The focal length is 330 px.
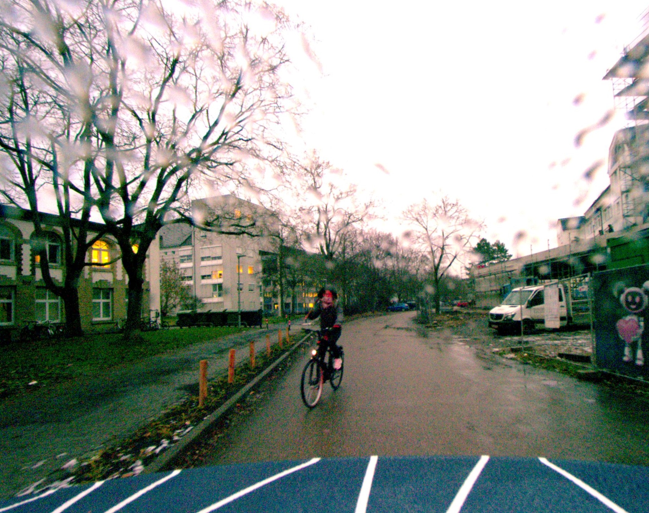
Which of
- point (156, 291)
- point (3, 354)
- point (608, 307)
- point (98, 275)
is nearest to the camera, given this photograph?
point (608, 307)

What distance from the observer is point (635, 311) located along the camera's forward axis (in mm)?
4397

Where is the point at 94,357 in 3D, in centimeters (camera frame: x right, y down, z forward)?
(-706, 326, 1137)

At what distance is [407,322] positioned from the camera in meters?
25.5

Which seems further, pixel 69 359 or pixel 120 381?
pixel 69 359

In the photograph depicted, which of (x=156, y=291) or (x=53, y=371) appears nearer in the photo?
(x=53, y=371)

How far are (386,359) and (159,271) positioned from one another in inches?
971

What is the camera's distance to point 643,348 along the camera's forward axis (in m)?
4.23

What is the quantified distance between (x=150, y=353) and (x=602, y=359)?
12543mm

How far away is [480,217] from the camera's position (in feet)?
84.8

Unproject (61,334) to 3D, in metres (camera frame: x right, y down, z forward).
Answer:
(-15.19, 4.73, 21.79)

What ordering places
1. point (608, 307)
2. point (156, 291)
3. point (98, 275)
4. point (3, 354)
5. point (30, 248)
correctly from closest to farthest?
1. point (608, 307)
2. point (3, 354)
3. point (30, 248)
4. point (98, 275)
5. point (156, 291)

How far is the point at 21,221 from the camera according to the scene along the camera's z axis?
2271 centimetres

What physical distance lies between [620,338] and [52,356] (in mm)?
15654

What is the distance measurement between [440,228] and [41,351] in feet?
85.0

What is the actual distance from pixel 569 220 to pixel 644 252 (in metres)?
83.0

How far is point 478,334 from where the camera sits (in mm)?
15497

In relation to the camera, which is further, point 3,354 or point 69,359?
point 3,354

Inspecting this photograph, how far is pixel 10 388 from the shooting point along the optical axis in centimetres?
752

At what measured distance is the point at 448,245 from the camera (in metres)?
25.6

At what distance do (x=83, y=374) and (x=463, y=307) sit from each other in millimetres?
47970

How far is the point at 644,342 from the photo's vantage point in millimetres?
4171

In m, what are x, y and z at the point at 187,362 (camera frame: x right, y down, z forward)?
(-3.73, 3.01, 9.69)
